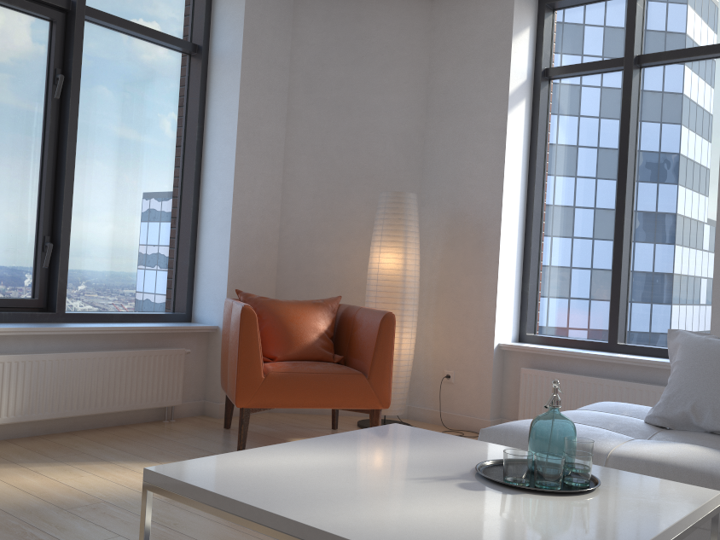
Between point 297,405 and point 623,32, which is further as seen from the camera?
point 623,32

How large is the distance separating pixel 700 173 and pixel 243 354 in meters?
2.99

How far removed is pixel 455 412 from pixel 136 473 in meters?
2.38

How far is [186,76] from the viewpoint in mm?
5190

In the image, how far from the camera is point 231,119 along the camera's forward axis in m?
4.99

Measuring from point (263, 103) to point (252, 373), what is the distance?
81.3 inches

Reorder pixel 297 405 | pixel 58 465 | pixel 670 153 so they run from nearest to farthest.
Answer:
1. pixel 58 465
2. pixel 297 405
3. pixel 670 153

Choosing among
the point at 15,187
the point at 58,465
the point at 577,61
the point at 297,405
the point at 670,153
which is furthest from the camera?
the point at 577,61

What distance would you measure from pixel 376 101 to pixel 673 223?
83.9 inches

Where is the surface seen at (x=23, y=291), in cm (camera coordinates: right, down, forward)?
(-196, 12, 434)

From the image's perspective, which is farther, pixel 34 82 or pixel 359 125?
pixel 359 125

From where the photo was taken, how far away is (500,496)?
6.12 ft

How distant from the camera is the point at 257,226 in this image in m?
5.13

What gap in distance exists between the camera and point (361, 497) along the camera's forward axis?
5.82ft

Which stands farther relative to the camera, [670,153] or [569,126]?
[569,126]

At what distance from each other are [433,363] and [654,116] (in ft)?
7.10

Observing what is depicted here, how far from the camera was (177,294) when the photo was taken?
5171 millimetres

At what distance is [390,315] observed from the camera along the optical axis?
4.18m

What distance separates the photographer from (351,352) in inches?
173

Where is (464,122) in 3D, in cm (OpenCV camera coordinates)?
(72, -101, 522)

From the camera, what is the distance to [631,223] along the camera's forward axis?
494 centimetres

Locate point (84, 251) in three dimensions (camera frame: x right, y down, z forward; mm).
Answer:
(-1704, -116, 4633)

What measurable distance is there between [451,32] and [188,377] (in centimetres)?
298
